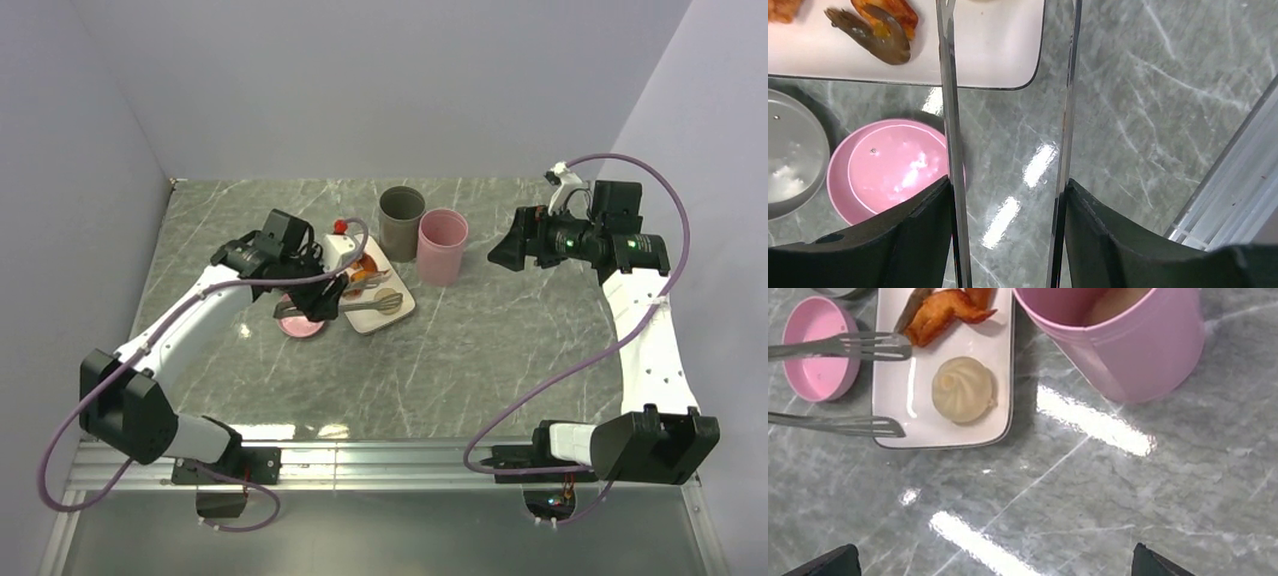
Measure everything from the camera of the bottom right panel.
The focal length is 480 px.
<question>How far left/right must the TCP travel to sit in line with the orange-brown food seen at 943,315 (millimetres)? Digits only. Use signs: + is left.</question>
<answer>61</answer>
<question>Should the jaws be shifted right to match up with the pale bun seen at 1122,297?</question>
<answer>Yes</answer>
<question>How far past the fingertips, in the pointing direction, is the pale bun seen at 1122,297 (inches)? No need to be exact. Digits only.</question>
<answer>12</answer>
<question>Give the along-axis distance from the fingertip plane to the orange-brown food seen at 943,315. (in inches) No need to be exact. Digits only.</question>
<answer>14</answer>
